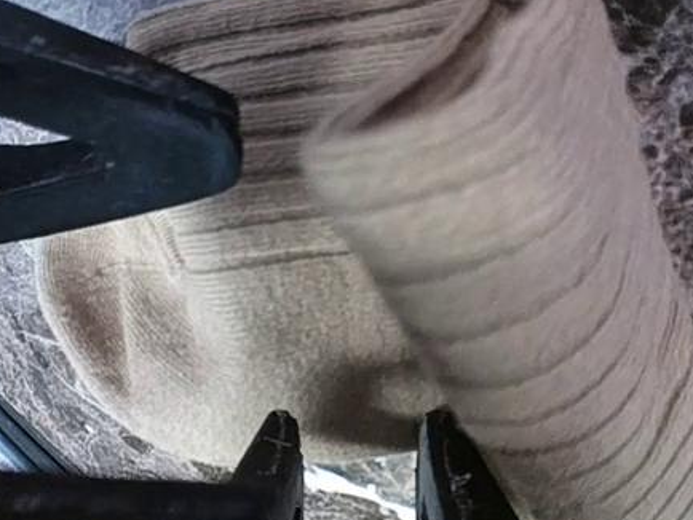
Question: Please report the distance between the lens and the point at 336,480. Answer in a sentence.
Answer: It's roughly 12.7 cm from the lens.

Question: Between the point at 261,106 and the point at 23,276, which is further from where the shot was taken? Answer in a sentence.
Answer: The point at 23,276 is farther.

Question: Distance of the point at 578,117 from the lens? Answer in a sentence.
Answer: I'd estimate 6.1 cm.

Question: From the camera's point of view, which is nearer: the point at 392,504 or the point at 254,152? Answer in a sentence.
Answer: Pretty sure it's the point at 254,152.

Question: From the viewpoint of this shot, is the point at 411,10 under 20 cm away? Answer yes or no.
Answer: yes

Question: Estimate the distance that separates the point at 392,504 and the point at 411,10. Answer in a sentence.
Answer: I get 10.5 cm.

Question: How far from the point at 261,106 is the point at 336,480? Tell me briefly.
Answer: About 9.0 cm, straight-line.

